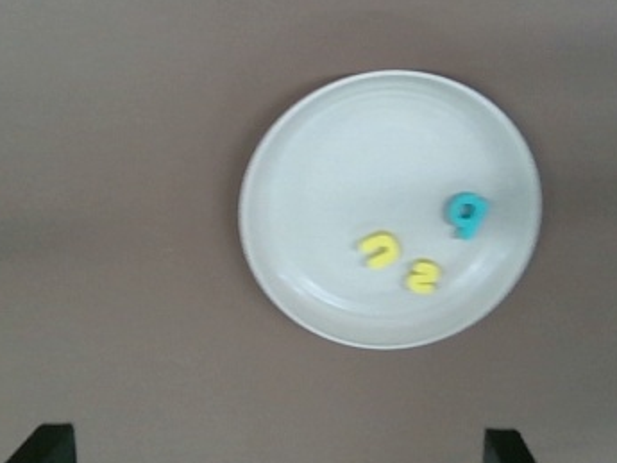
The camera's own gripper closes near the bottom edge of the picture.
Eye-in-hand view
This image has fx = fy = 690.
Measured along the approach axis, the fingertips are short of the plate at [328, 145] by twelve inches.
